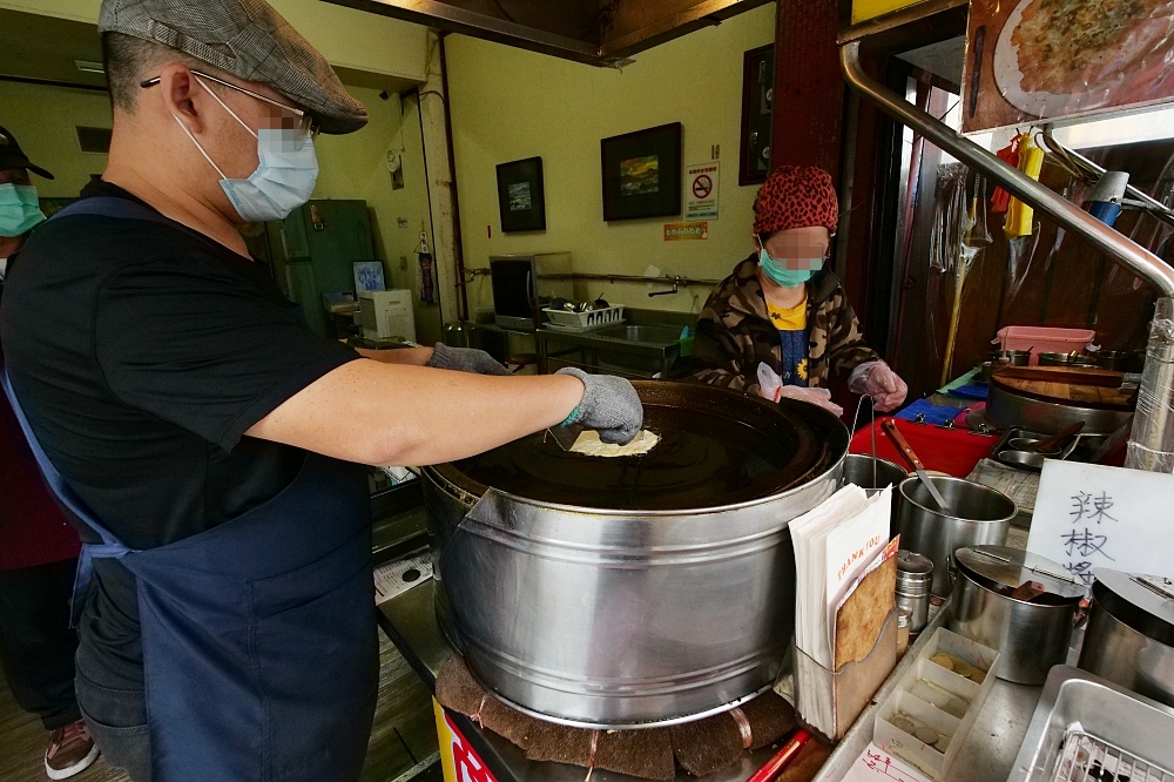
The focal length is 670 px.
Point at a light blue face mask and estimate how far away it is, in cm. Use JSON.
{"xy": [270, 174], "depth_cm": 68.2}
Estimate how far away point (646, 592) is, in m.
0.551
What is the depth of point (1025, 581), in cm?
66.1
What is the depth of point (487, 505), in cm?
56.4
